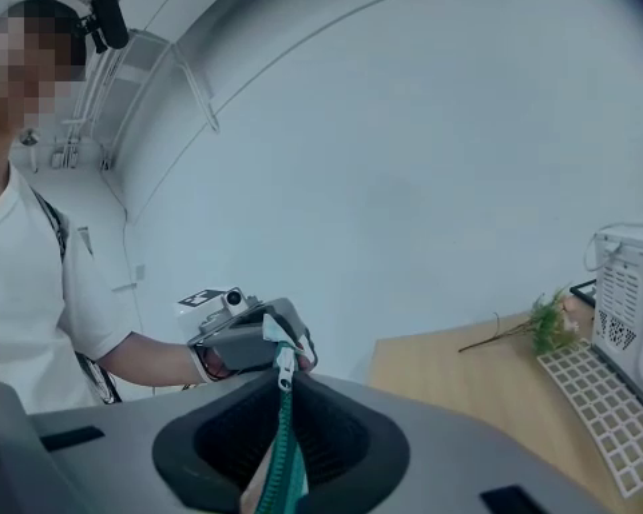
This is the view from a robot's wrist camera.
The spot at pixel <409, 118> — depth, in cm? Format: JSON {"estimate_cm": 67.5}
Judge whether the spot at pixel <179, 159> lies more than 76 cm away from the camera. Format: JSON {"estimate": true}
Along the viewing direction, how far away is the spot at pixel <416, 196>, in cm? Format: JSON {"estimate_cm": 72.0}
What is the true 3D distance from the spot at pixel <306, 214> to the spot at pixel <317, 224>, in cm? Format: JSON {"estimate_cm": 7.0}
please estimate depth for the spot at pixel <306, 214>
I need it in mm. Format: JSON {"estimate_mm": 889}
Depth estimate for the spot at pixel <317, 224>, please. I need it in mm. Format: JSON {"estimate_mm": 878}
